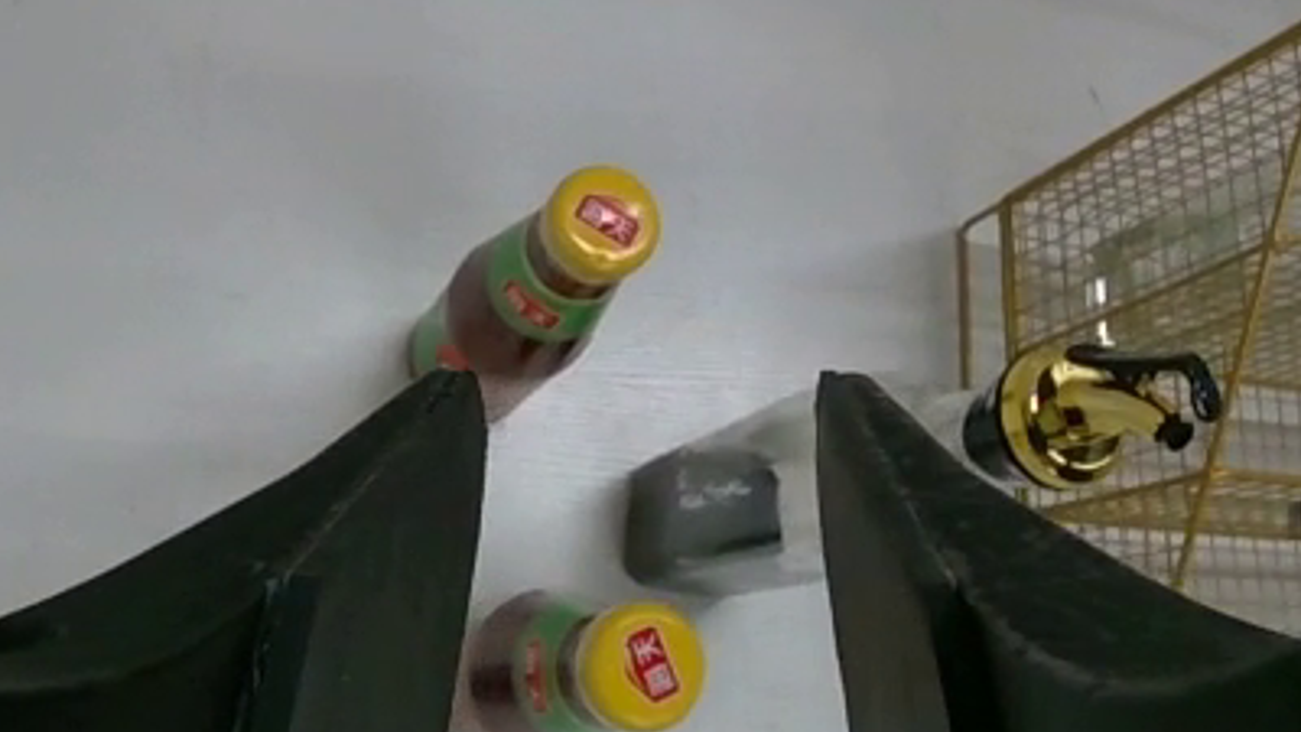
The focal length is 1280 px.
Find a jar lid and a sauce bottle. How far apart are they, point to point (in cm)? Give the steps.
Jar lid: at (642, 649), depth ~ 33.0 cm
Sauce bottle: at (512, 320), depth ~ 40.8 cm
Offset across the image ~ 9.3 cm
Depth offset = 40.8 - 33.0 = 7.8 cm
Distance = sqrt(offset across the image**2 + depth offset**2) = sqrt(9.3**2 + 7.8**2) = 12.1 cm
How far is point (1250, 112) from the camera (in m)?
0.470
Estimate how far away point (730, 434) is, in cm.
45.9
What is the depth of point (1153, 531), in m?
0.605
